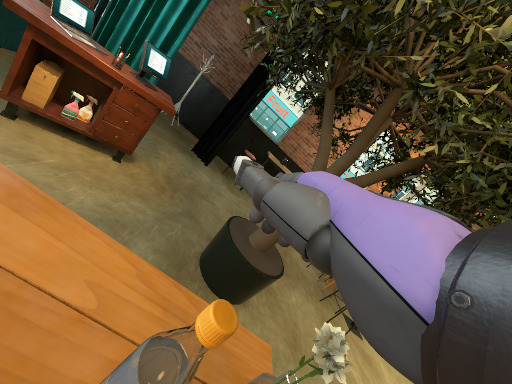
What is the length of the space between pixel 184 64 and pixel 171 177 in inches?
133.89

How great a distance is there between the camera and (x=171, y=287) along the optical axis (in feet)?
1.415

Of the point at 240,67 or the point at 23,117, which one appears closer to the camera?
the point at 23,117

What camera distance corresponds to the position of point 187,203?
271.1 cm

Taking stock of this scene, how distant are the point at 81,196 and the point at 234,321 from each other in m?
2.064

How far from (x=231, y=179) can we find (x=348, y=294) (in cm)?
479.6

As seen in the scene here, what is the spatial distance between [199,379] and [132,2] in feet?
12.209

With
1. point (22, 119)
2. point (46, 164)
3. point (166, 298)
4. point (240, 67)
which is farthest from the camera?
point (240, 67)

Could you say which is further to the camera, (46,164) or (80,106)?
(80,106)

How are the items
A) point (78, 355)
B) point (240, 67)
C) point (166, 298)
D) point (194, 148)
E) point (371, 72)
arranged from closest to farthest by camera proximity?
point (78, 355) → point (166, 298) → point (371, 72) → point (194, 148) → point (240, 67)

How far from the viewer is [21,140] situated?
5.437ft

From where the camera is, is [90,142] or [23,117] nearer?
[23,117]

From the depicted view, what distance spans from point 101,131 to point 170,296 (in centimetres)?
227.2

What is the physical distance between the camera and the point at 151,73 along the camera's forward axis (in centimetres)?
204.8

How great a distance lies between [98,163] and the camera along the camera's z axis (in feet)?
6.842

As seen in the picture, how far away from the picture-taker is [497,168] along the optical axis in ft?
2.781

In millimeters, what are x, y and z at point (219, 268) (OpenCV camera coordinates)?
(-335, 702, 1848)

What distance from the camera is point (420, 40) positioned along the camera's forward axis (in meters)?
1.188

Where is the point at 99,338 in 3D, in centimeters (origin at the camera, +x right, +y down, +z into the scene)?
(-22.7, 21.2, 29.2)

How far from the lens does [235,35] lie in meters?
4.592

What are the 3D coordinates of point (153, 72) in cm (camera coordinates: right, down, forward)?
(-105.0, -122.4, 206.4)

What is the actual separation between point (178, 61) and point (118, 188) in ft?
13.494

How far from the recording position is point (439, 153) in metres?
1.098
